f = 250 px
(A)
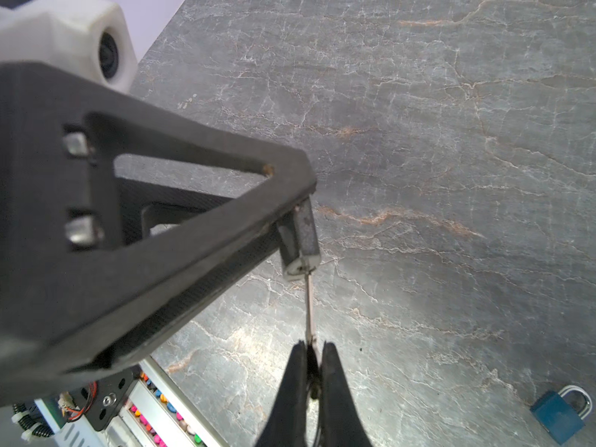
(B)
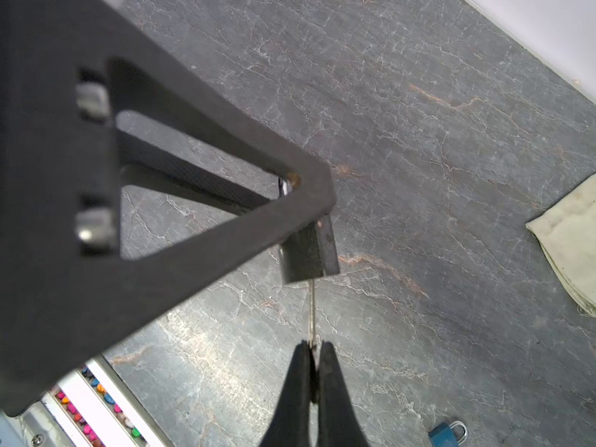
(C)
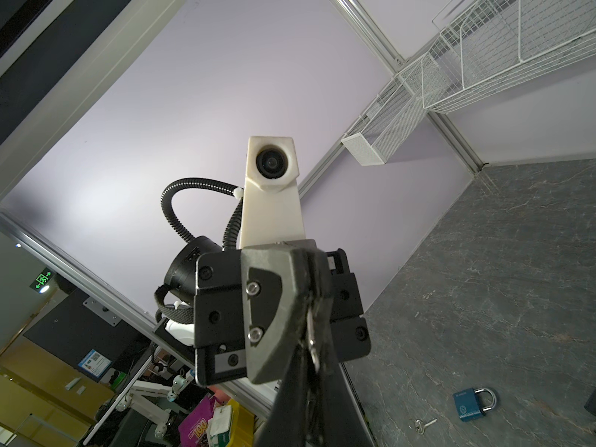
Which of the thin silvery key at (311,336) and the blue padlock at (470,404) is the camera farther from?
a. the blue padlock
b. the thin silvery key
a
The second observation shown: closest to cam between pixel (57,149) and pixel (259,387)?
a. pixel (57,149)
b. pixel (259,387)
a
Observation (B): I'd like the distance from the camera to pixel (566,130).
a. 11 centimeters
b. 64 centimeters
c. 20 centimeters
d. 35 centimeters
d
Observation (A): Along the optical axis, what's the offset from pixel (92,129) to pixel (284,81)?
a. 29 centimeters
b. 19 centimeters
a
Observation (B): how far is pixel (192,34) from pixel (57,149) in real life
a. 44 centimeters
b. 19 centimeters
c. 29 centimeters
a
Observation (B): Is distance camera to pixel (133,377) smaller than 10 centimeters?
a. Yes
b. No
b
